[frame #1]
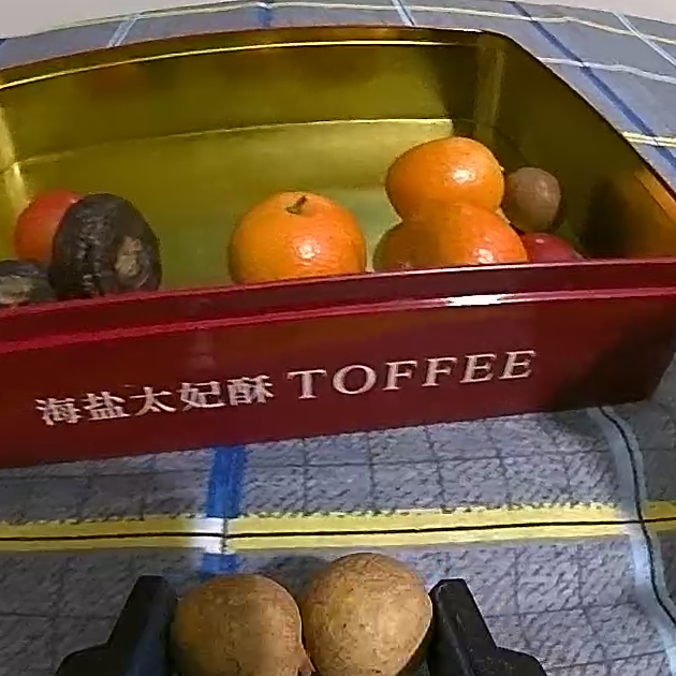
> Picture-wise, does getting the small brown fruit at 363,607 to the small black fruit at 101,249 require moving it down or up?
up
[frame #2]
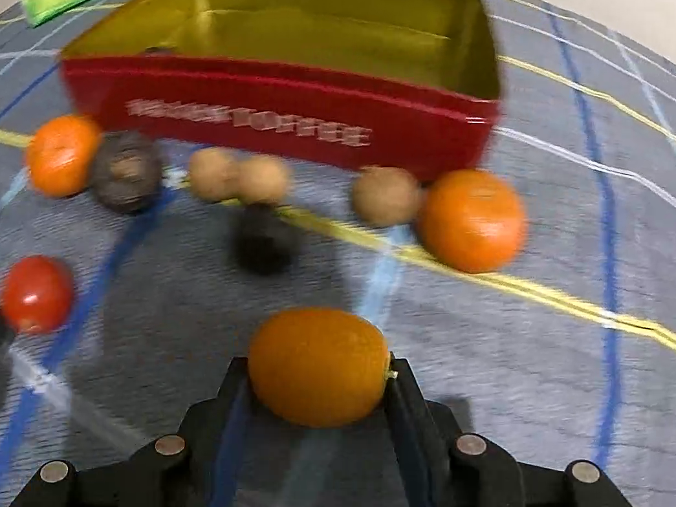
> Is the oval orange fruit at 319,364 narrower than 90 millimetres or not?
yes
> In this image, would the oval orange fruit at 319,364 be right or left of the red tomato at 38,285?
right
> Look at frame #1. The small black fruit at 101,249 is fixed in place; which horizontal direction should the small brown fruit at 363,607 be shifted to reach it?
left
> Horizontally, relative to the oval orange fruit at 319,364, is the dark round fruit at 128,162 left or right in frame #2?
left
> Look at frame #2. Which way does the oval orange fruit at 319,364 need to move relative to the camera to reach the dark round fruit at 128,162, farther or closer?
farther
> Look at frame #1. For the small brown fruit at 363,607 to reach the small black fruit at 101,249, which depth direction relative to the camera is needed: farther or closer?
farther
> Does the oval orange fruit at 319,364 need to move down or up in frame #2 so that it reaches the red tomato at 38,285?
up
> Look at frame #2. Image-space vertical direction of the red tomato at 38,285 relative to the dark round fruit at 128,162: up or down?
down
